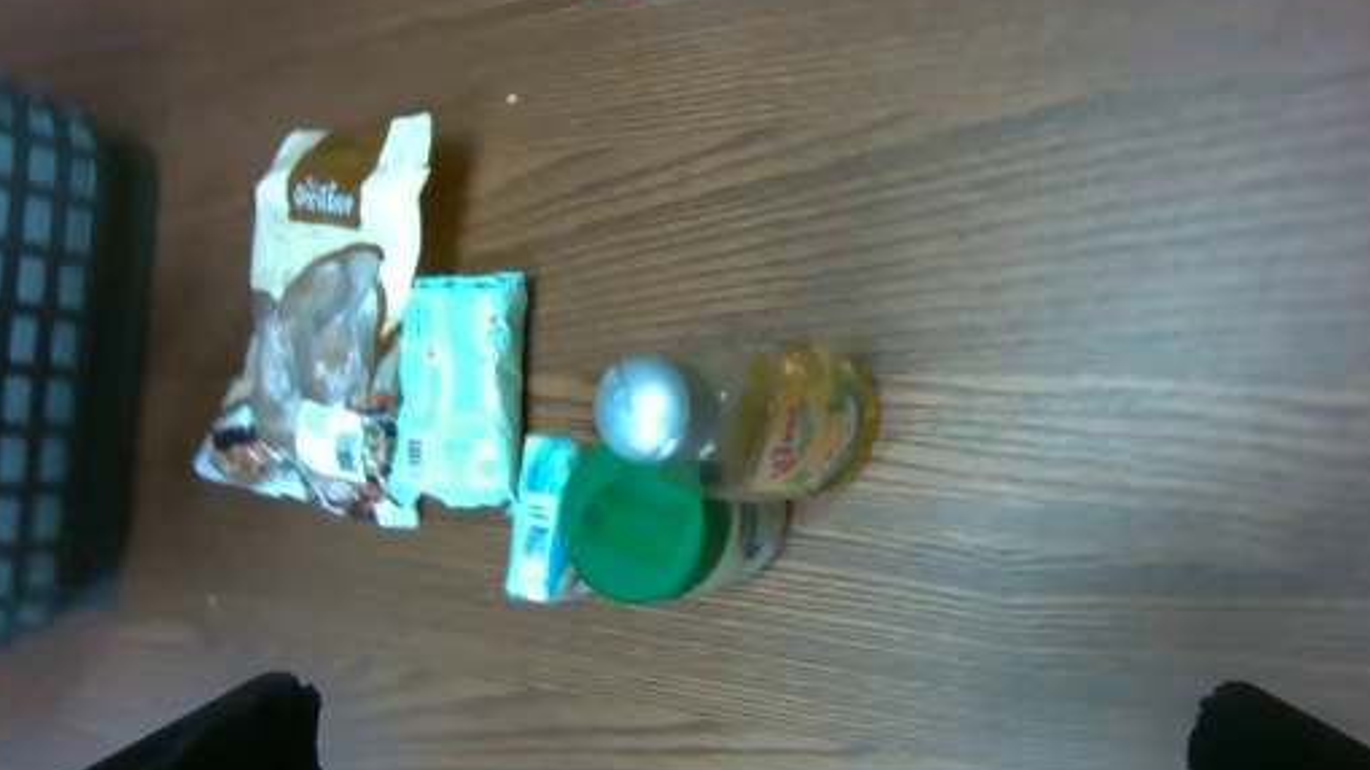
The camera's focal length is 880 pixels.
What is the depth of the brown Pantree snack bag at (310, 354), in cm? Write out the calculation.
Real size ≈ 21.4 cm
Endpoints: (305, 499), (318, 133)
Size in the image = √((318 − 305)² + (499 − 133)²) = 366 px
Depth = focal length × real size ÷ size in the image = 880 × 21.4 ÷ 366 = 51.5 cm
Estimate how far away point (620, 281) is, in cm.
44.7
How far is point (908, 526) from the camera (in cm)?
38.1
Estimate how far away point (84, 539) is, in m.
0.571
